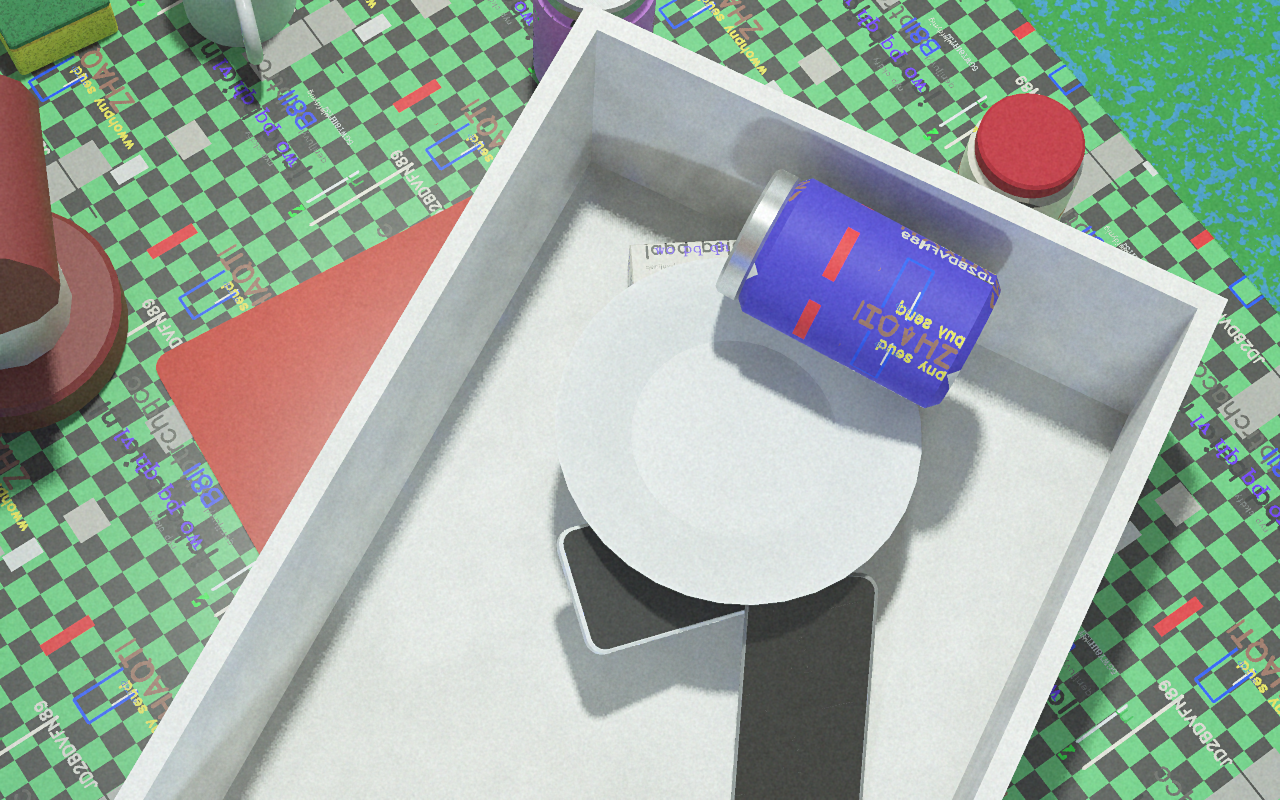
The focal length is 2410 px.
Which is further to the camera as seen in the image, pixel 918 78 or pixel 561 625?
pixel 918 78

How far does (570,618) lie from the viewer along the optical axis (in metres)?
1.427

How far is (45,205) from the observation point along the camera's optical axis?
51.72 inches

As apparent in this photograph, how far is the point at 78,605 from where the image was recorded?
55.97 inches

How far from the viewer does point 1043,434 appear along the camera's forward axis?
1.481 metres

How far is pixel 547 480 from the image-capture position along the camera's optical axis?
145.7cm

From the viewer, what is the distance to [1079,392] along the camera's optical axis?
1.492m

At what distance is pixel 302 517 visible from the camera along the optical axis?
1.268 metres

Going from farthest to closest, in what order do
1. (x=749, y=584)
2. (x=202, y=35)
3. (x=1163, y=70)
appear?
(x=1163, y=70)
(x=202, y=35)
(x=749, y=584)

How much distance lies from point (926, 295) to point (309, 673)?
0.421 m

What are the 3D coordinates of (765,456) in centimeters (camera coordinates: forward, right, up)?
(139.5, 7.3, -3.3)

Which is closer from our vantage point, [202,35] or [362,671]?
[362,671]

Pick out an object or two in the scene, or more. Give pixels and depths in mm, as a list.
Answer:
- plate (728,445): 1395 mm

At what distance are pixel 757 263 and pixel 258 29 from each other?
40.7 centimetres

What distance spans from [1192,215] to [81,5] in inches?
28.36

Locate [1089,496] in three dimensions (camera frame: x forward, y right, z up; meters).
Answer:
(1.468, 0.274, -0.059)

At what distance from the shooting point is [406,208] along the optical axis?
152.3 cm

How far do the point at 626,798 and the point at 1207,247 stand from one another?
0.516 metres
